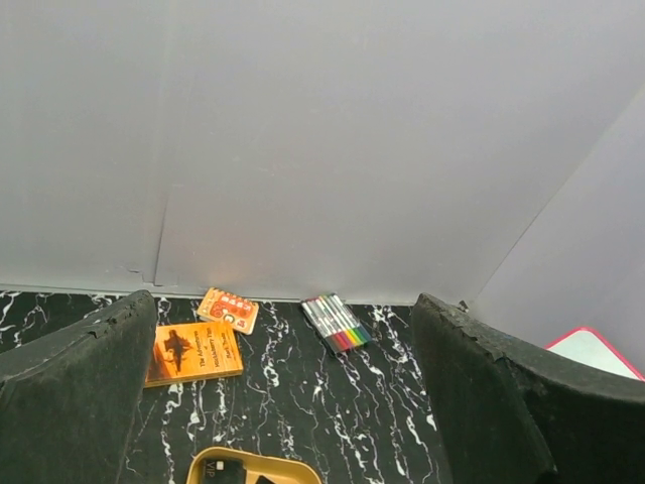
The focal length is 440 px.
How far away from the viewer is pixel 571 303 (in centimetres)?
91.3

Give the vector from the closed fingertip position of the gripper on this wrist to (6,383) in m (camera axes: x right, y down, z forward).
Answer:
(-0.038, 0.004, -0.083)

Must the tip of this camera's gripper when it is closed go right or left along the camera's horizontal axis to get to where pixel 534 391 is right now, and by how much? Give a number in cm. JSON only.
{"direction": "right", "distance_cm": 5.0}

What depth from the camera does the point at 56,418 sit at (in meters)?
0.080

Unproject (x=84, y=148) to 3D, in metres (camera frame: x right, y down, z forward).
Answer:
(-0.361, -0.141, 0.633)

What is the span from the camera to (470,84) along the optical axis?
74.3 cm

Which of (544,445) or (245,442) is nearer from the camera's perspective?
(544,445)

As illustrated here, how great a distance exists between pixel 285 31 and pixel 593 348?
718 mm

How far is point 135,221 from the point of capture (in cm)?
73.9

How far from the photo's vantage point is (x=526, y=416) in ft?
0.260

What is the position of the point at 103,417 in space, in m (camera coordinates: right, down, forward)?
(-0.053, 0.043, 0.101)

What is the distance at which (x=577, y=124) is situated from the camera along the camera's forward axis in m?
0.861

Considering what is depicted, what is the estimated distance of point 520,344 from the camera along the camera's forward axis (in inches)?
3.84

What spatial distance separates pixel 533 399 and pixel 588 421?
1.3 cm

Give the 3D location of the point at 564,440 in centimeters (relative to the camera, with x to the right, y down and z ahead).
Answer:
(3.7, 3.0, 6.9)

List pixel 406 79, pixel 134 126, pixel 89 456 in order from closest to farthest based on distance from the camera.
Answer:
1. pixel 89 456
2. pixel 134 126
3. pixel 406 79

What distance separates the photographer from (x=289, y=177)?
2.516 feet

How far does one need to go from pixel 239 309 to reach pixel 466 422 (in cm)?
78.5

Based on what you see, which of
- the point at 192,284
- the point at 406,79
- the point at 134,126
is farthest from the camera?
the point at 192,284

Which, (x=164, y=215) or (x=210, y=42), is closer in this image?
(x=210, y=42)

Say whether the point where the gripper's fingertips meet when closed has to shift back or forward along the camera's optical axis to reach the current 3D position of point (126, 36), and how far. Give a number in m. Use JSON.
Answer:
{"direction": "forward", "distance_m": 0.405}

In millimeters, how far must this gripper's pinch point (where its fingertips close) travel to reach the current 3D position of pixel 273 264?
748

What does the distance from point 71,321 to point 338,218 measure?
0.517 meters

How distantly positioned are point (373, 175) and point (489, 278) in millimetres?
491

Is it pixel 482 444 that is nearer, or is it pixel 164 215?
pixel 482 444

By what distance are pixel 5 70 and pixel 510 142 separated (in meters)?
0.828

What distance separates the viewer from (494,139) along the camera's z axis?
0.832 meters
